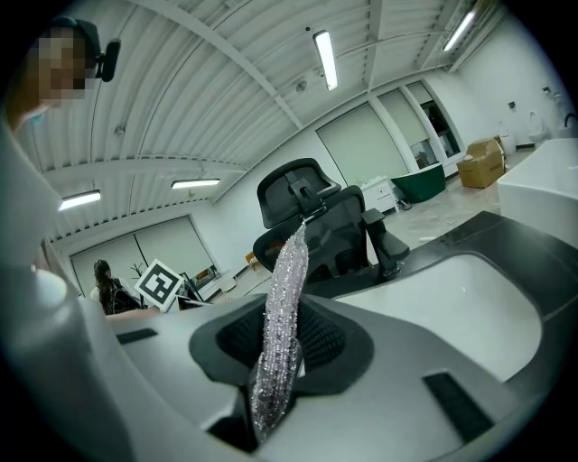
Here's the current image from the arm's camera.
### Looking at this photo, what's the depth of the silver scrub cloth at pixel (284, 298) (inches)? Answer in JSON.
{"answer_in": 3.4}

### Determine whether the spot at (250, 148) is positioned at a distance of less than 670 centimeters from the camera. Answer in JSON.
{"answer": true}

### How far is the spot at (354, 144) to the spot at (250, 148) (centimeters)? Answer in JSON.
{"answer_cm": 246.7}

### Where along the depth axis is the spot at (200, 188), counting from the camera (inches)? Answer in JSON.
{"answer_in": 134.2}

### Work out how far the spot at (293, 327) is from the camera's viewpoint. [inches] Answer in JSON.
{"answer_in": 3.2}

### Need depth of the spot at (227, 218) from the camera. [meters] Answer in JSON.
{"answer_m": 4.365}

